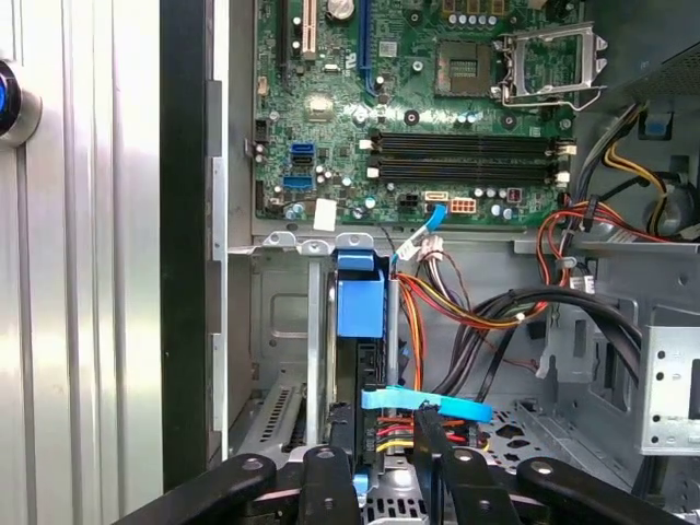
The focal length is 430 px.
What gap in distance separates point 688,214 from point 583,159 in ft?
0.307

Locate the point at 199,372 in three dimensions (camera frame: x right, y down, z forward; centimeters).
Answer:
(-6.5, 4.5, 18.5)

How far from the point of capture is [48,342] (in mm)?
361

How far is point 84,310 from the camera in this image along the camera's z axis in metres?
0.359

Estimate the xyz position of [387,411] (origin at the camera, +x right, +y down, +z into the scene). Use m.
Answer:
(0.018, 0.067, 0.201)

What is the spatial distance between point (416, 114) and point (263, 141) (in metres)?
0.119

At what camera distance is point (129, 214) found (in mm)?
356

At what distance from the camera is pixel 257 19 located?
1.085 ft

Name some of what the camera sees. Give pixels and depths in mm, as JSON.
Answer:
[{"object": "disk", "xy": [361, 307], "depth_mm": 201}]

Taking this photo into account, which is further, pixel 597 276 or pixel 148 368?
pixel 148 368

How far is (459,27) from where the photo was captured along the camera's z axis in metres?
0.327

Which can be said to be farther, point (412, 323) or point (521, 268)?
point (521, 268)

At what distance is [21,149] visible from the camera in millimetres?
335

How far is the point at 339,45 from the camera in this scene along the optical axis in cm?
33.0

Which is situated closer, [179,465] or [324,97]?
[179,465]

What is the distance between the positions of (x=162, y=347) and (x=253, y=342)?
0.571 feet

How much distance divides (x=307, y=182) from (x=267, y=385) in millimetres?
169

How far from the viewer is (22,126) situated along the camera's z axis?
32.8 centimetres
